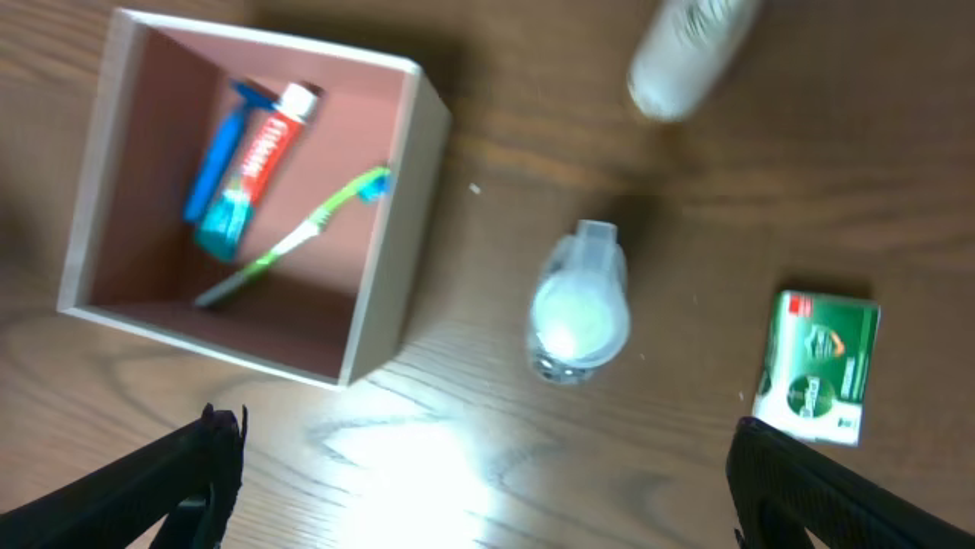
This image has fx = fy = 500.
Question: By the rule that equal-sized things look smaller with distance, which of two equal-sized objects at these positions would seem smallest, the green packet at (824, 325) or the bottle at (581, 313)?
Answer: the green packet

Question: Should a hand pushing the green packet at (824, 325) toward the gripper rest on its right side, camera's view?
Answer: yes

Question: Would a stick that only spans the distance from the camera to the green packet at (824, 325) be long enough to touch the bottle at (581, 313) from the camera?
Answer: yes

